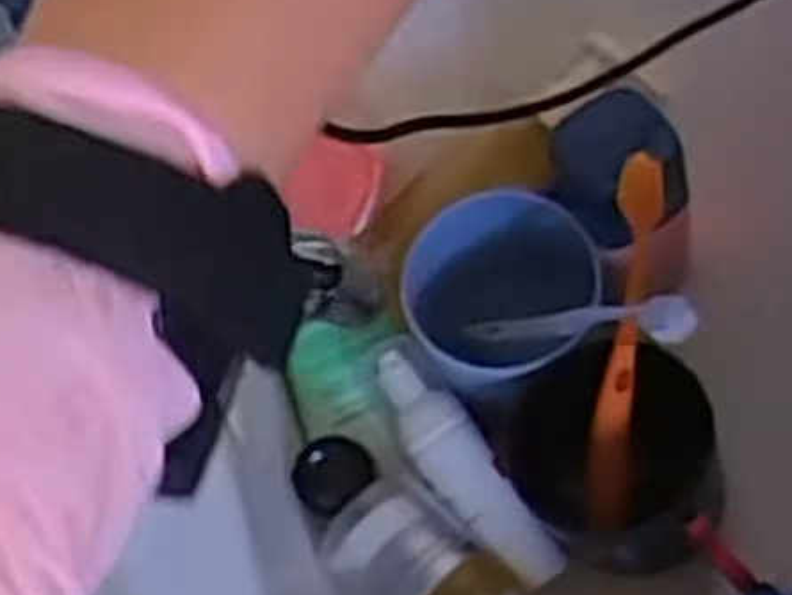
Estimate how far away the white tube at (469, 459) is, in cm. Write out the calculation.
Edges: (382, 354), (539, 586)
Real span across the line of sight: about 12.6 cm
Span in the image = sqrt((539 - 382)^2 + (586 - 354)^2) = 280 px
Focal length: about 1390 px
Distance from the camera = focal length * real span / span in the image = 1390 * 12.6 / 280 = 62.5 cm
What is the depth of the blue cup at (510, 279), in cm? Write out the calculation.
Edges: (414, 339), (584, 229)
Real span across the line of sight: about 9.2 cm
Span in the image = sqrt((584 - 414)^2 + (339 - 229)^2) = 202 px
Distance from the camera = focal length * real span / span in the image = 1390 * 9.2 / 202 = 63.3 cm
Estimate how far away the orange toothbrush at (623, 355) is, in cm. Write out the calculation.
Edges: (647, 152), (602, 528)
Real span across the line of sight: about 15.5 cm
Span in the image = sqrt((647 - 602)^2 + (528 - 152)^2) = 379 px
Distance from the camera = focal length * real span / span in the image = 1390 * 15.5 / 379 = 56.8 cm
